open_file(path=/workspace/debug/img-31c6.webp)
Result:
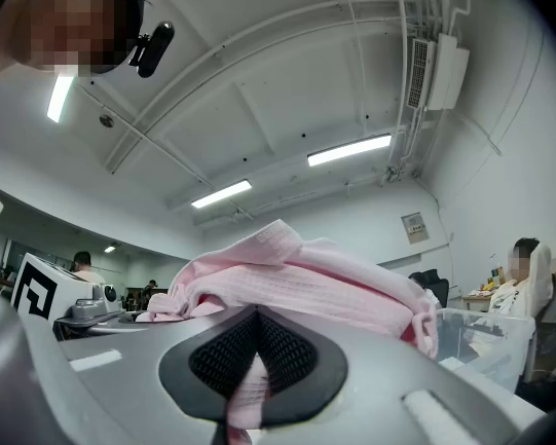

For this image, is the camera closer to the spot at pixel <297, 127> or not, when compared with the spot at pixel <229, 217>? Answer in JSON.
{"result": true}
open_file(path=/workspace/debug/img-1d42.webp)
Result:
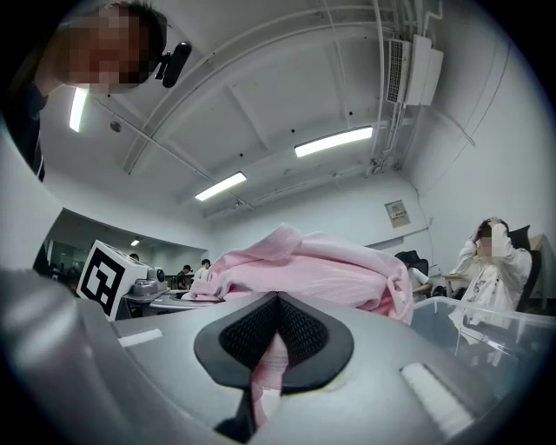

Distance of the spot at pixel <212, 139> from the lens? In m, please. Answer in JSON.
{"result_m": 1.90}
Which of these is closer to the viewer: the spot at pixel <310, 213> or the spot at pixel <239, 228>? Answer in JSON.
{"result": "spot at pixel <310, 213>"}
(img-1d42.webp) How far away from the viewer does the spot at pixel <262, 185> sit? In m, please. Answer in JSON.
{"result_m": 3.07}
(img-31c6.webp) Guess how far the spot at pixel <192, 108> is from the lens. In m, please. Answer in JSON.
{"result_m": 1.53}
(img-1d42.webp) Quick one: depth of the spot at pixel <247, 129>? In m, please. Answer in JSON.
{"result_m": 1.87}
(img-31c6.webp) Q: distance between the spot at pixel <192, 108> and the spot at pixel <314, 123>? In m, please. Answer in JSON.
{"result_m": 1.72}
